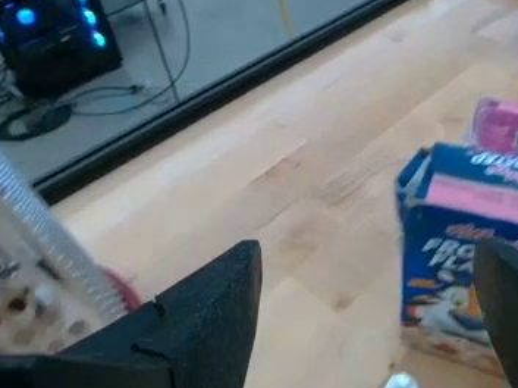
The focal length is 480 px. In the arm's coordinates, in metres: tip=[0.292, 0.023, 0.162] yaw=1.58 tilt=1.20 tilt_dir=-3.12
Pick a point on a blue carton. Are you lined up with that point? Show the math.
Blue carton: pixel (446, 256)
Spot straight below the gripper: below the picture
Error right in the picture ≈ 0.043 m
Error up in the picture ≈ 0.064 m
Picture right, in the arm's axes = (cos(yaw), sin(yaw)) = (cos(1.58), sin(1.58)) = (-0.009, 1.000)
Picture up, in the arm's axes = (-sin(yaw), cos(yaw)) = (-1.000, -0.009)
Move = error right * picture right + error up * picture up = 0.043 * (-0.009, 1.000) + 0.064 * (-1.000, -0.009) = (-0.064, 0.042) m
New position = tip + move = (0.292, 0.023) + (-0.064, 0.042) = (0.228, 0.065) m
Length of the move = sqrt((-0.064)^2 + 0.042^2) = 0.077 m
Lined up (within 0.02 m)? 0.077 >= 0.02, so no
